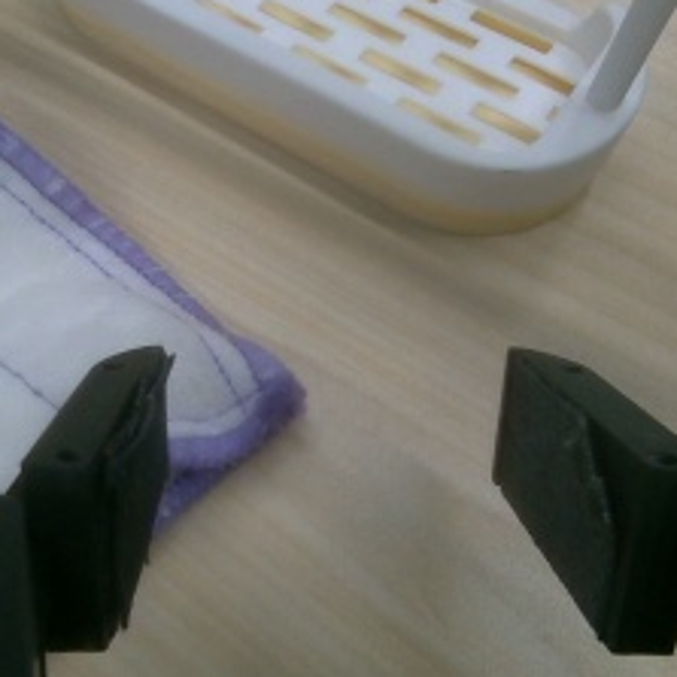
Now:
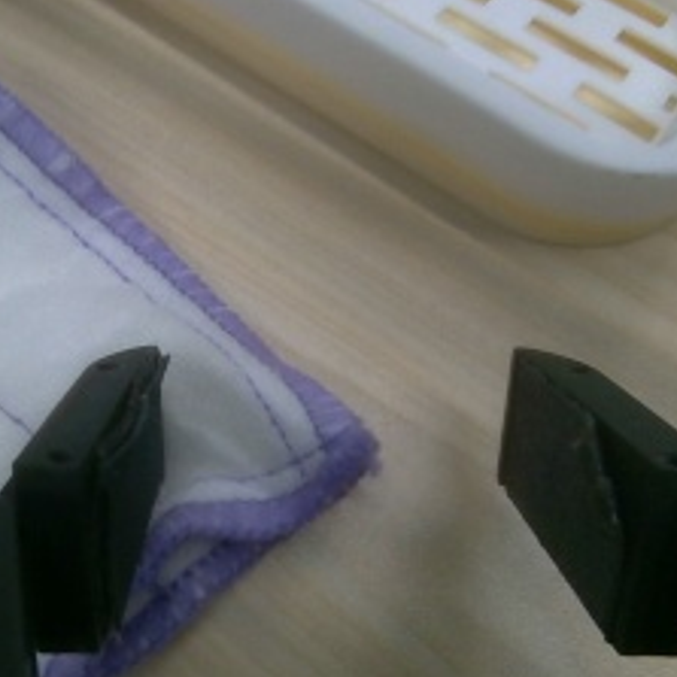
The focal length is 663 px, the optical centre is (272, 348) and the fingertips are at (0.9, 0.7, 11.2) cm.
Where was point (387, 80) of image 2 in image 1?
[313, 110]
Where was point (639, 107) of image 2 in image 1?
[525, 119]
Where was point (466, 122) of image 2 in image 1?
[374, 139]
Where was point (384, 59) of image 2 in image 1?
[308, 94]
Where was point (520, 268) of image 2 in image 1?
[434, 255]
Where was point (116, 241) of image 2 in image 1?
[101, 246]
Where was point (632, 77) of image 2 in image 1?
[521, 95]
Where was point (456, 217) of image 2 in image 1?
[382, 218]
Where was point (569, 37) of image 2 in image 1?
[469, 66]
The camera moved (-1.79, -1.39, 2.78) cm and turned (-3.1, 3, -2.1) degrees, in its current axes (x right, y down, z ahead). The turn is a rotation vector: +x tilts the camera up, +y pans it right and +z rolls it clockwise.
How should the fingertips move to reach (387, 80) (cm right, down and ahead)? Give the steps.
Match in image 1: (313, 110)
Lens distortion: small
With the camera's turn undone = (313, 110) rotated by (3.1, -3, 2.1) degrees = (288, 70)
Disparity in x = 288 - 387 = -99 px
Pixels from centre = 288 - 272 = 16 px
Depth = (focal length · move right - pixels from centre · move ahead) / disparity = (663 · (-1.79) - 16 · 2.78) / (-99) = (-1186.77 - 44.48) / (-99) = -1231.25 / (-99) = 12.4 cm
Right of the camera = (x - centre x) · depth / focal length = (387 - 272) · 12.4 / 663 = 2.2 cm
Down from the camera = (y - centre y) · depth / focal length = (80 - 348) · 12.4 / 663 = -5.0 cm
From the fingertips = (right, down, depth) - fingertips = (2.2, -5.0, 12.4) - (0.9, 0.7, 11.2) = (1.3, -5.7, 1.2) cm
Would the fingertips close on that exact spot? no
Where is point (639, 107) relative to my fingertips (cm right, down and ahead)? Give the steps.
Match in image 1: (525, 119)
Lens distortion: small
With the camera's turn undone = (525, 119) rotated by (3.1, -3, 2.1) degrees = (499, 92)
Disparity in x = 499 - 639 = -140 px
Pixels from centre = 499 - 272 = 227 px
Depth = (focal length · move right - pixels from centre · move ahead) / disparity = (663 · (-1.79) - 227 · 2.78) / (-140) = (-1186.77 - 631.06) / (-140) = -1817.83 / (-140) = 13.0 cm
Right of the camera = (x - centre x) · depth / focal length = (639 - 272) · 13.0 / 663 = 7.2 cm
Down from the camera = (y - centre y) · depth / focal length = (107 - 348) · 13.0 / 663 = -4.7 cm
From the fingertips = (right, down, depth) - fingertips = (7.2, -4.7, 13.0) - (0.9, 0.7, 11.2) = (6.3, -5.4, 1.8) cm
Would the fingertips close on that exact spot? no
